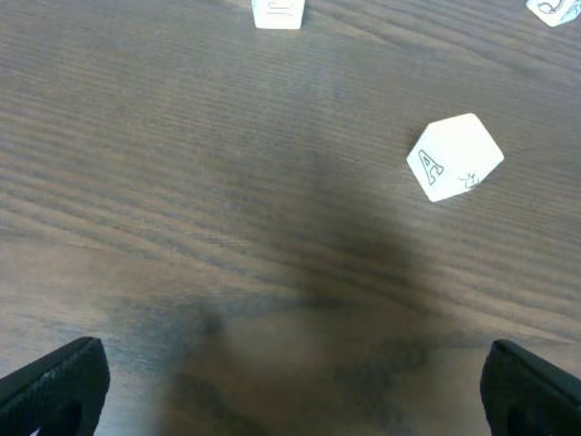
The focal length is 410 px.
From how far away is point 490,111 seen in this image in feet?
0.837

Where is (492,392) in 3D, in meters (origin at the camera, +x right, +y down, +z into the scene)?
(0.045, 0.039, 0.091)

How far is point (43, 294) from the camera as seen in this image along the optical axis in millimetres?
171

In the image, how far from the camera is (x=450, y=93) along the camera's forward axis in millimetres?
258

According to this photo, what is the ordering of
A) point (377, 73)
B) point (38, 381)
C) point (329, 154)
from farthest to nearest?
point (377, 73), point (329, 154), point (38, 381)

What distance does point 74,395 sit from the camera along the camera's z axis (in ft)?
0.273

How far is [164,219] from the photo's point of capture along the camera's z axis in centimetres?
19.3

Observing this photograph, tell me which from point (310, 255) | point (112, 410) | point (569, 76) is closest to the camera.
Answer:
point (112, 410)

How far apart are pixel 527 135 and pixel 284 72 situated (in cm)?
15.4

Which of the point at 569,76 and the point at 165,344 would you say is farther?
the point at 569,76

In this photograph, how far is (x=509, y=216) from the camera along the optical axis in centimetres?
22.0

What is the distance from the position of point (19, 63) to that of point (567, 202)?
316mm

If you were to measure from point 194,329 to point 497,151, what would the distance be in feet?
0.537

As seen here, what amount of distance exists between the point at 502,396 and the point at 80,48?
0.261m

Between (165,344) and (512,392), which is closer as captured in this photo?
(512,392)

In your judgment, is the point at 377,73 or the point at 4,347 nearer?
the point at 4,347

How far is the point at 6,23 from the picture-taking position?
23.6 cm

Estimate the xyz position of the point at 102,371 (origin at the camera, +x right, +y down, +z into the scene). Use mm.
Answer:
(-44, 36, 95)

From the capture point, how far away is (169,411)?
0.515ft

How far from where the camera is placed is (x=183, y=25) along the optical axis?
0.254 meters

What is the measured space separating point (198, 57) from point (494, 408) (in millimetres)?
229

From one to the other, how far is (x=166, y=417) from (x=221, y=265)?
0.212ft

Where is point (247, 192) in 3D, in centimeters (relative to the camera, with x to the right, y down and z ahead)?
(-2.1, -1.3, 20.5)
